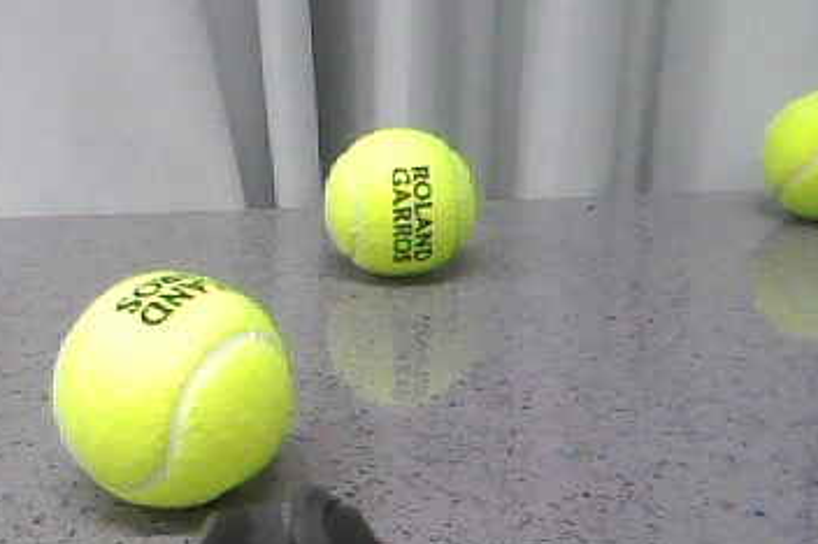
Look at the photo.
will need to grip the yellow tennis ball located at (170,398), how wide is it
approx. 6.7 centimeters
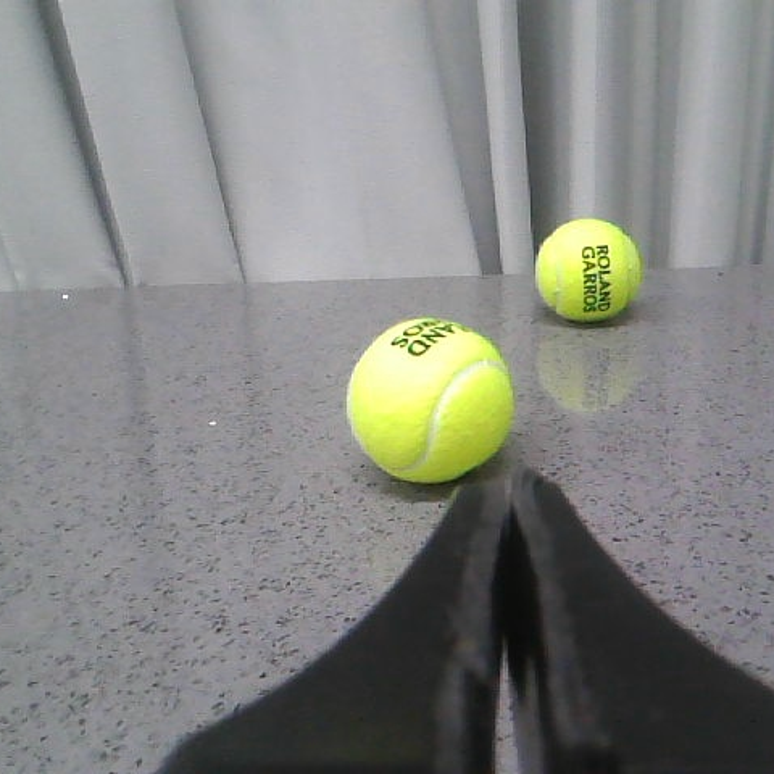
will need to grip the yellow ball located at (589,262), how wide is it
approx. 6.7 centimeters
